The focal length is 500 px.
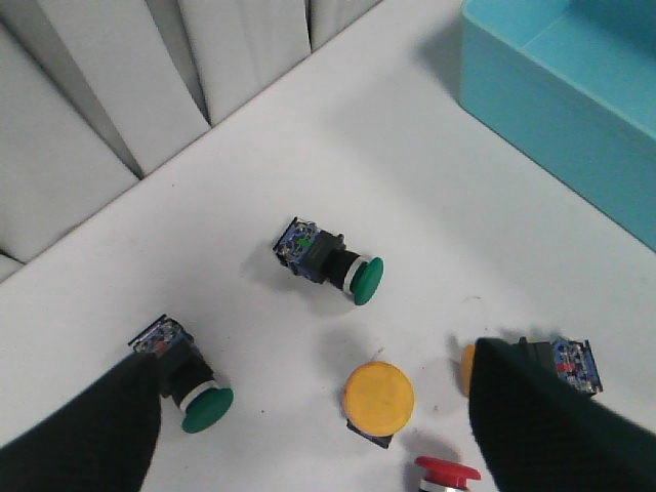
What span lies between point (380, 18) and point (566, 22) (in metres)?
0.173

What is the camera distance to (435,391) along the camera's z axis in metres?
0.359

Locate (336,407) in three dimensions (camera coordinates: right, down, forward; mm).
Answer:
(6, 129, 361)

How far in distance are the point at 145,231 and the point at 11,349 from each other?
136 mm

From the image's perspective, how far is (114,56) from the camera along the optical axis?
1.065 ft

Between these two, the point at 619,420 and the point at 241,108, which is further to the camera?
the point at 241,108

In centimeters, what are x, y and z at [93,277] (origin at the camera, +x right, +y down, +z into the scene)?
(-19.5, 4.3, 42.3)

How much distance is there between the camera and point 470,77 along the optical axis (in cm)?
41.2

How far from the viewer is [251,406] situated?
36.8 centimetres

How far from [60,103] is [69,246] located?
0.153m

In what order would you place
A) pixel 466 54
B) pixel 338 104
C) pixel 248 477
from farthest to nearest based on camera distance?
pixel 338 104, pixel 466 54, pixel 248 477

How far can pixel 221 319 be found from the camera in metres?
0.397

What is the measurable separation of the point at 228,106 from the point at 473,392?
39.5cm

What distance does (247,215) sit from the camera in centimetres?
43.3

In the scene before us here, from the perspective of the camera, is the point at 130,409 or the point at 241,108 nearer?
the point at 130,409

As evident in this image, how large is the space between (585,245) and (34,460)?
1.311ft

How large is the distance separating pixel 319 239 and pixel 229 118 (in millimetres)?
168

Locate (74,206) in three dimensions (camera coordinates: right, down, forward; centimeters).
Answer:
(-20.9, -1.6, 42.0)

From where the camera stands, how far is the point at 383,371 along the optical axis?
290 millimetres

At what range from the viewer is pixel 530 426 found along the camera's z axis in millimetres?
95

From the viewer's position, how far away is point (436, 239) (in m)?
0.406

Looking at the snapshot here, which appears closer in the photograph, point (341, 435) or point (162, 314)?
point (341, 435)

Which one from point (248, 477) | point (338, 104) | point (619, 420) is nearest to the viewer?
point (619, 420)
